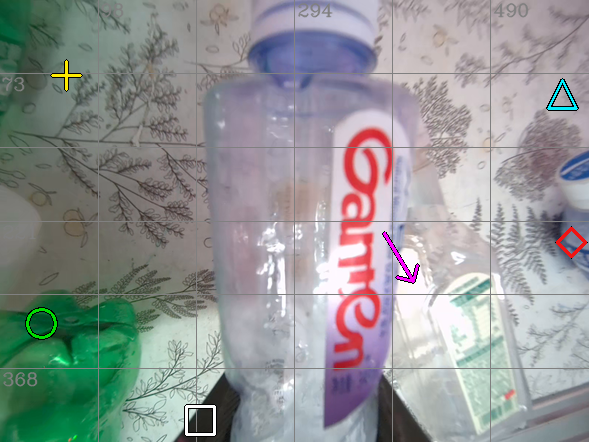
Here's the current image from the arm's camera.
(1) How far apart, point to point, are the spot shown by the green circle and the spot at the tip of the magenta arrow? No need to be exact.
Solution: 16 cm
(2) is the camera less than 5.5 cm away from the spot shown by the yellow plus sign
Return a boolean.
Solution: false
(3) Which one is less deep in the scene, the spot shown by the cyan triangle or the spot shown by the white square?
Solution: The spot shown by the white square is closest.
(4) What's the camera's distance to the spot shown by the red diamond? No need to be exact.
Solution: 16 cm from the camera.
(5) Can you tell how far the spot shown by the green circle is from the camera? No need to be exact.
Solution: Around 10 cm.
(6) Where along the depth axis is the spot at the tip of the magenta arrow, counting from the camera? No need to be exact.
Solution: It's about 11 cm away.
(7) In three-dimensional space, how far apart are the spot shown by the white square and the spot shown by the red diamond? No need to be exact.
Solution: Best guess: 24 cm.
